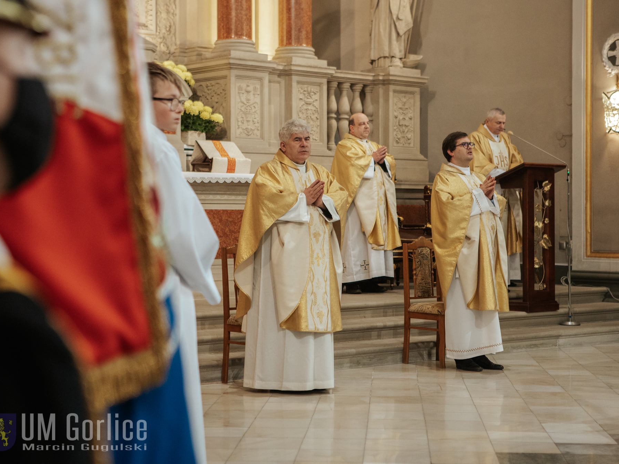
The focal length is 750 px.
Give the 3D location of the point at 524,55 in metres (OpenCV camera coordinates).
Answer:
(2.88, -2.36, 9.99)

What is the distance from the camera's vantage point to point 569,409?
4.76m

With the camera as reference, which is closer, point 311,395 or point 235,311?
point 311,395

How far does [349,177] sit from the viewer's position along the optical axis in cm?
778

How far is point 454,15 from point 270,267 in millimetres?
6740

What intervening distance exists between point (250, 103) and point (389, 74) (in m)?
2.19

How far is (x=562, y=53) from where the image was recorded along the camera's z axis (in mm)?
9572

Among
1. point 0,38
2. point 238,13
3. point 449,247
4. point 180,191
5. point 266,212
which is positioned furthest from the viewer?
point 238,13

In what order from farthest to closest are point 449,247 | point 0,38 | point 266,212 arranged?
point 449,247 > point 266,212 > point 0,38

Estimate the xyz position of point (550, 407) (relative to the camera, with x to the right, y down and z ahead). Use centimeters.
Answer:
(155, 113, 481)

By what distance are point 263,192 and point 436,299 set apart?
3196 mm

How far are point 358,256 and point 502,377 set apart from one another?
246 cm

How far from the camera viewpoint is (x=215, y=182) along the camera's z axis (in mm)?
7332

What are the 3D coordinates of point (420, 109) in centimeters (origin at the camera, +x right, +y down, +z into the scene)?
(161, -177, 1084)

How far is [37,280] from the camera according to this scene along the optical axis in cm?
71

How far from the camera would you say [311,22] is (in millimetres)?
11118

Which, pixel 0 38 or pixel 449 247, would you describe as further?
pixel 449 247

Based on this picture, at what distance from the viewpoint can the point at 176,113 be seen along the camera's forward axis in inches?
90.8

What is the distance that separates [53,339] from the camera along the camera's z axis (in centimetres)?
70

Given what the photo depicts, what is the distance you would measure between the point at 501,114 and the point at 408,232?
5.87ft

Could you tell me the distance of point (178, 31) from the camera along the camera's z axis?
9.27m

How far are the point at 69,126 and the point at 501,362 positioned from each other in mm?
6151

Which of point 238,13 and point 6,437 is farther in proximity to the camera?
point 238,13
